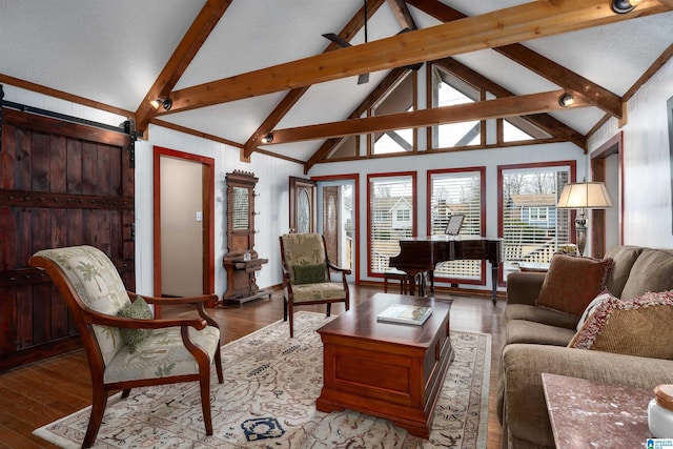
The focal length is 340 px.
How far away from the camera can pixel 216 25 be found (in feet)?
12.0

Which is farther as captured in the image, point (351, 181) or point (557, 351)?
point (351, 181)

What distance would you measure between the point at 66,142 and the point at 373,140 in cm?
481

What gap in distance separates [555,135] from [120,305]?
5917 millimetres

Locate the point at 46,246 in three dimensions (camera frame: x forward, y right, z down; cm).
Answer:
(321, -275, 21)

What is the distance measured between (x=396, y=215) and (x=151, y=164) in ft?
13.6

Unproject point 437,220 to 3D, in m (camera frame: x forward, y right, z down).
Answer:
(6.07, 1.82, -0.08)

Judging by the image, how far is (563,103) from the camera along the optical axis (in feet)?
12.3

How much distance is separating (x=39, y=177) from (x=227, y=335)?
7.69 ft

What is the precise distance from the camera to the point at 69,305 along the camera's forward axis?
5.96 feet

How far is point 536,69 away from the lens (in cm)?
371

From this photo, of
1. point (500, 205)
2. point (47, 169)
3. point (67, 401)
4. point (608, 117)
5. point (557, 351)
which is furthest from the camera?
point (500, 205)

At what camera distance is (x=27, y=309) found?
3.10 meters

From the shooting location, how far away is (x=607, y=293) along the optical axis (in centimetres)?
210

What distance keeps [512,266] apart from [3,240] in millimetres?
6439

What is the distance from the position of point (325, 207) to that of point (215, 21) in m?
4.29

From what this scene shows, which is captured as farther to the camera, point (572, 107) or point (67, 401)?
point (572, 107)

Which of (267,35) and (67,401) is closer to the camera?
(67,401)

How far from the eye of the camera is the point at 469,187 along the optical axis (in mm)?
5867

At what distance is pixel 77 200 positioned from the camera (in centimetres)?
341

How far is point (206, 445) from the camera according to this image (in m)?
1.86

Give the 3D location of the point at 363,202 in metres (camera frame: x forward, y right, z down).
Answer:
(6.70, 0.53, -0.44)

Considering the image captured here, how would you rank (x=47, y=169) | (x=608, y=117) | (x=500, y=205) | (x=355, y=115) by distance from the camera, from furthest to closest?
(x=355, y=115) > (x=500, y=205) > (x=608, y=117) > (x=47, y=169)
